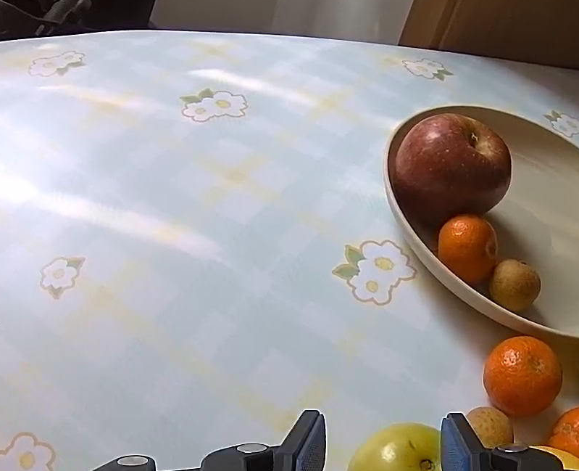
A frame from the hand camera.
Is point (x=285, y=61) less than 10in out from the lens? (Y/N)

N

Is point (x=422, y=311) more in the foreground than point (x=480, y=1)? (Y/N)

Y

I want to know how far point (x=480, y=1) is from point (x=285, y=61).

8.9in

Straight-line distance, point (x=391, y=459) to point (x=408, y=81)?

13.1in

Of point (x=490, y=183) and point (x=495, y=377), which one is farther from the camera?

point (x=490, y=183)

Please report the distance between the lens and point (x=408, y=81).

16.8in

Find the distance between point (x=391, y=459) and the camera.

6.7in

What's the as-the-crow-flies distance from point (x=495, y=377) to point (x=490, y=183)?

4.0in

